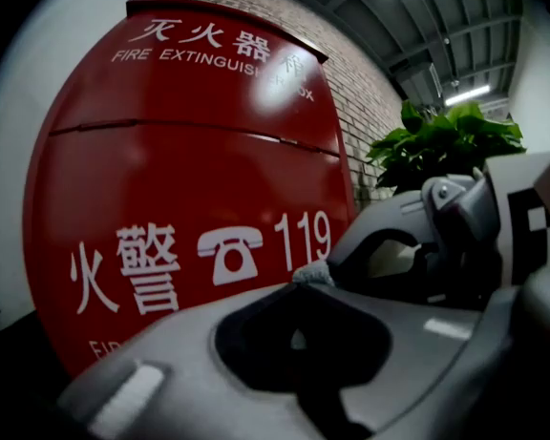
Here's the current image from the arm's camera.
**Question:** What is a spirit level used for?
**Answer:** A spirit level is used to check whether a surface is perfectly horizontal or vertical.

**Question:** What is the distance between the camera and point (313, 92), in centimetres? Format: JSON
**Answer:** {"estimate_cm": 15.3}

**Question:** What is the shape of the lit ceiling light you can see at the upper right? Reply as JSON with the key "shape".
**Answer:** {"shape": "long thin bar"}

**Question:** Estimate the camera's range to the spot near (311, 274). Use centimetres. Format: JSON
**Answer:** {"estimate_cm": 10.7}

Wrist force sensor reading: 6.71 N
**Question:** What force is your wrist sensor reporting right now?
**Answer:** My wrist sensor is reporting 6.71 N.

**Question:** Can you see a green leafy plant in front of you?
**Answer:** Yes, on the right.

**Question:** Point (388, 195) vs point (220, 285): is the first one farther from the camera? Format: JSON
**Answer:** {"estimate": true}

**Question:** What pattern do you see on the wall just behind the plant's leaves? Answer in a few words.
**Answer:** Rows of bricks

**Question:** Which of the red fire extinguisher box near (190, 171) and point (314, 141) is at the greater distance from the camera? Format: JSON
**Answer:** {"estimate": "point (314, 141)"}

